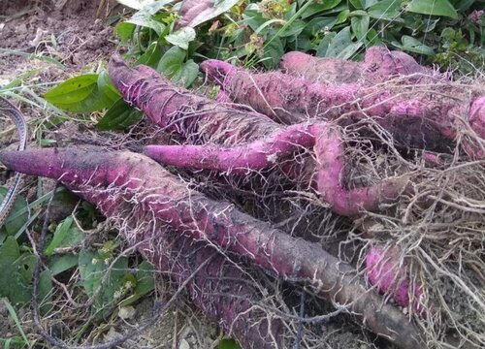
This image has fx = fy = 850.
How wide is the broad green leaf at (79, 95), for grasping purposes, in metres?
0.039 metres

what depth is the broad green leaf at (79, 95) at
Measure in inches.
36.7 inches

